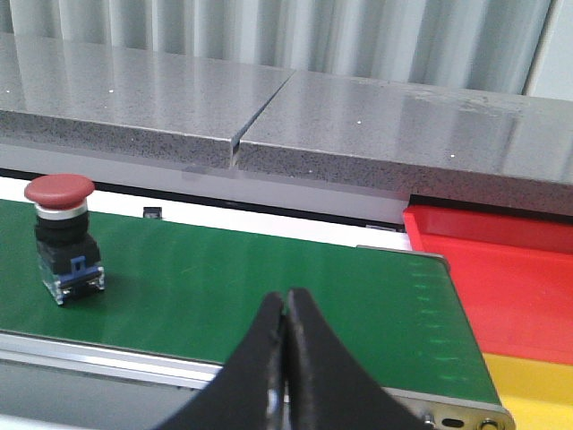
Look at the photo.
- depth reading for the spot at pixel (x=53, y=265): 10 inches.
- depth reading for the spot at pixel (x=154, y=43): 38 inches.
- depth reading for the spot at pixel (x=32, y=206): 15 inches.
- depth reading for the spot at pixel (x=564, y=248): 21 inches.
- depth reading for the spot at pixel (x=180, y=180): 23 inches.
- depth reading for the spot at pixel (x=155, y=333): 10 inches.
